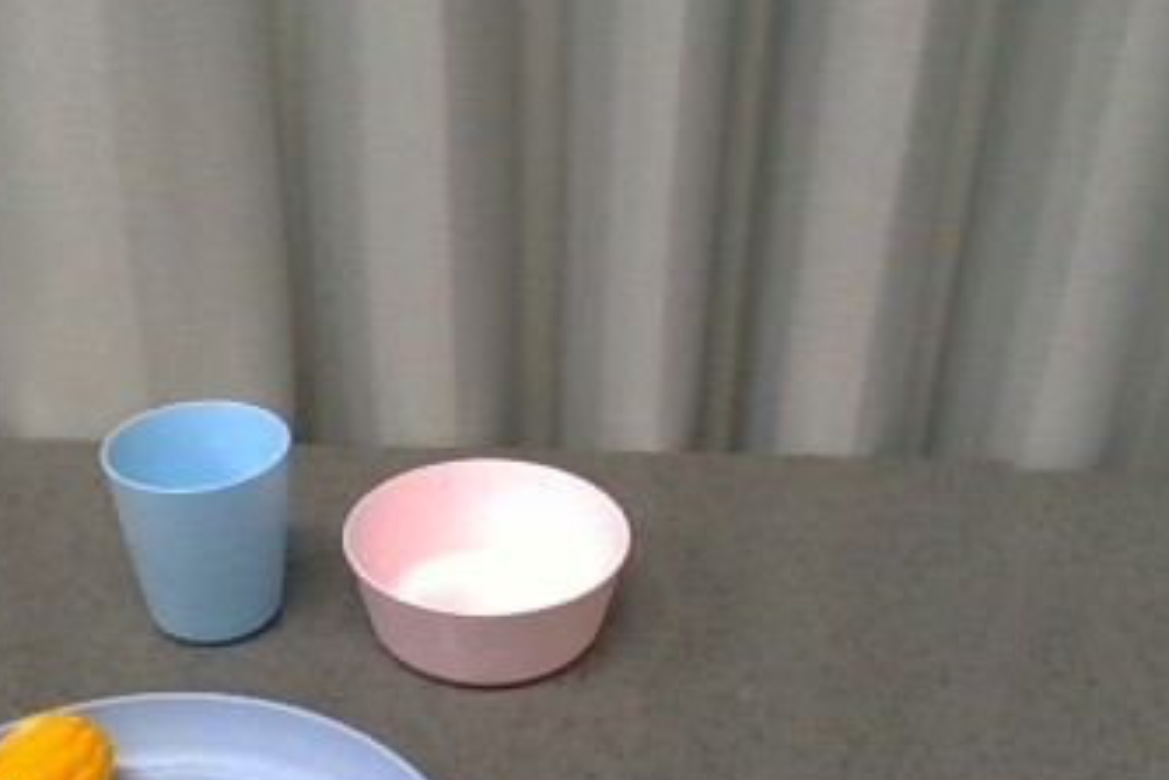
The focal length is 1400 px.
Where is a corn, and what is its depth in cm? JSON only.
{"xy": [54, 757], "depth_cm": 46.6}
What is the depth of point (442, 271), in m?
0.690
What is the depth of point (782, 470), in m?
0.719
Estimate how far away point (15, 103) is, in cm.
66.5
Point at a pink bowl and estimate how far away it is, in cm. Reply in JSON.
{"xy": [491, 561], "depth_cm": 63.5}
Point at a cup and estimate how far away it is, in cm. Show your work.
Pixel: (201, 599)
Edge pixels: (196, 403), (196, 641)
Span in pixels = 641 - 403 = 238 px
Real span ~ 10.4 cm
Depth = focal length * real span / span in pixels = 1400 * 10.4 / 238 = 61.2 cm
